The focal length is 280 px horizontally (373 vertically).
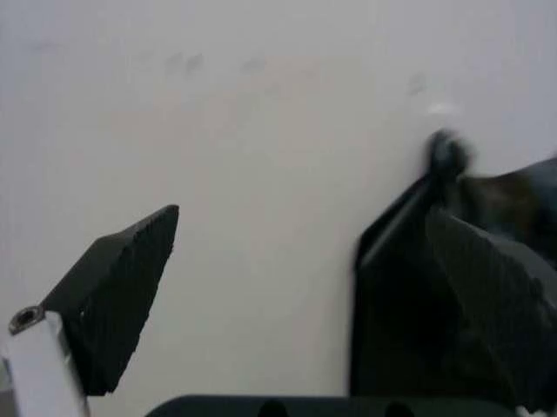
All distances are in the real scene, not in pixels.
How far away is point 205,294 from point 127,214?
0.157 m

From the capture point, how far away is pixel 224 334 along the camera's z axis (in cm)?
47.5

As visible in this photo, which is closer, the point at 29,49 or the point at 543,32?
the point at 29,49

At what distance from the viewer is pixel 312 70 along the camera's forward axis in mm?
467

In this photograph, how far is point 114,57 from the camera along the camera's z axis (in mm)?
428

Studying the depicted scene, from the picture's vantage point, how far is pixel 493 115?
508 millimetres

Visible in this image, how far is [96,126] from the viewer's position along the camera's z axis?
43.1 cm

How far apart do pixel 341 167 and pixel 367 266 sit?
0.131 meters

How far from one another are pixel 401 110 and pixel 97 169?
505 mm

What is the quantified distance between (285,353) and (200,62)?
0.389m

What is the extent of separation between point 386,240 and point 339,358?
178 millimetres

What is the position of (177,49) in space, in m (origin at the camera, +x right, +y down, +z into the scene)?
(-0.154, -0.193, 0.439)

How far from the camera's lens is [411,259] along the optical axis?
0.474m

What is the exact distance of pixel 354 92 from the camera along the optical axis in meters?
0.477

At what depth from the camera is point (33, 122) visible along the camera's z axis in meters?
0.419

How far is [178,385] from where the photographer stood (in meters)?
0.471

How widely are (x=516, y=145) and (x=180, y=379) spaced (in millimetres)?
675

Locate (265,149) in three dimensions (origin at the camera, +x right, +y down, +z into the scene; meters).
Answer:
(-0.017, -0.078, 0.465)

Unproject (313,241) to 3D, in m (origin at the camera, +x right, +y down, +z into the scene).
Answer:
(0.064, 0.037, 0.484)
